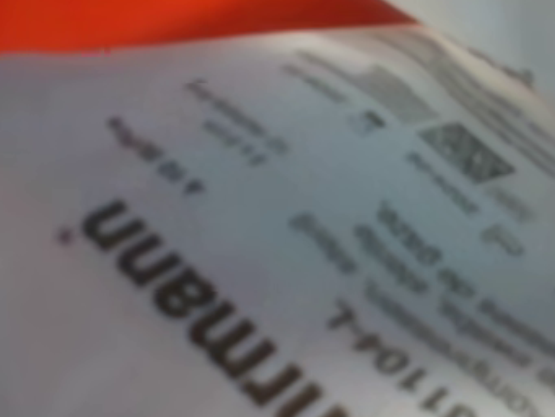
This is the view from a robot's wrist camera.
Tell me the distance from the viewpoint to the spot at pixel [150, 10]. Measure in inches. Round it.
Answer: I'd estimate 6 in.
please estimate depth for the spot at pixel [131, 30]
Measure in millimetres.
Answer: Estimated at 152 mm.
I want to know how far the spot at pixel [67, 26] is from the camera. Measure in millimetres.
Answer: About 152 mm.
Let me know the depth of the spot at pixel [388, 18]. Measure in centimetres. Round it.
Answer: The depth is 15 cm.
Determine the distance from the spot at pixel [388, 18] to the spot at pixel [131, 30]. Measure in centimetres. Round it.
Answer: 4 cm
